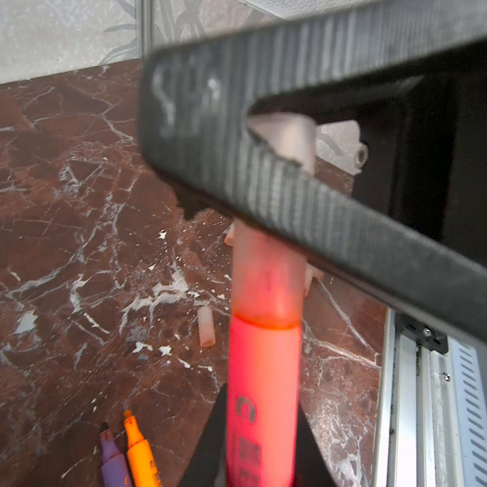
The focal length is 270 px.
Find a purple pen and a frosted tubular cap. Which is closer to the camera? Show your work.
Purple pen: at (115, 465), depth ≈ 8.2 cm
Frosted tubular cap: at (204, 311), depth ≈ 29.1 cm
Compare the depths: 8.2 < 29.1
Closer: purple pen
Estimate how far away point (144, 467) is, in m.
0.20
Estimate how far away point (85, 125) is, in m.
0.45
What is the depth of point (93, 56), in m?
0.62
